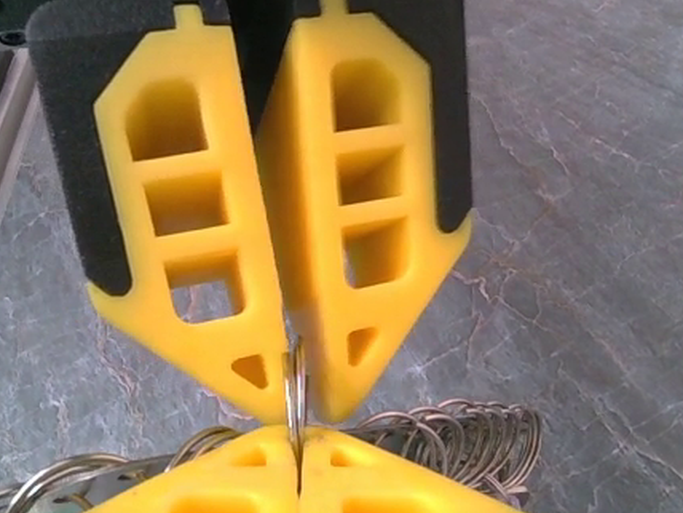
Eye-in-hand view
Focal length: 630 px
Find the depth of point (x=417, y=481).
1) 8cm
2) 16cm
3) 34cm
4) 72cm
1
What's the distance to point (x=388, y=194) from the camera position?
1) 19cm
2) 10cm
2
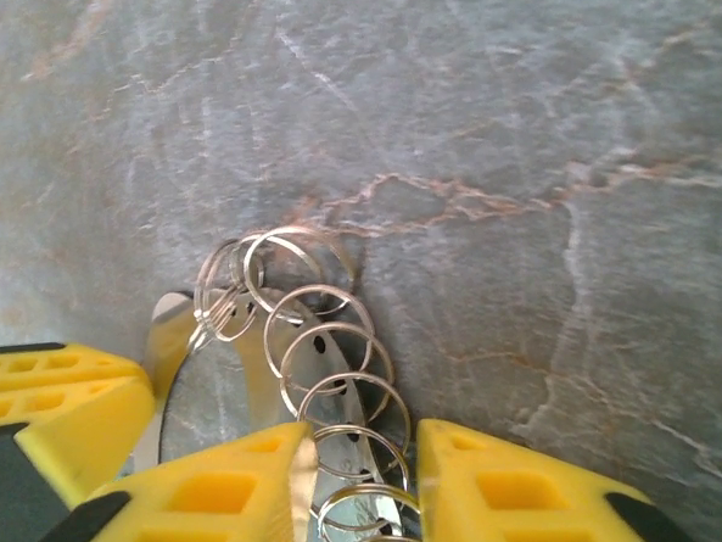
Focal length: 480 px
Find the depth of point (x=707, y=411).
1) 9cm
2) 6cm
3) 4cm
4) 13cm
2
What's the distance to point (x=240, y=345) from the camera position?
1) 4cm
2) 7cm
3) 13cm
3
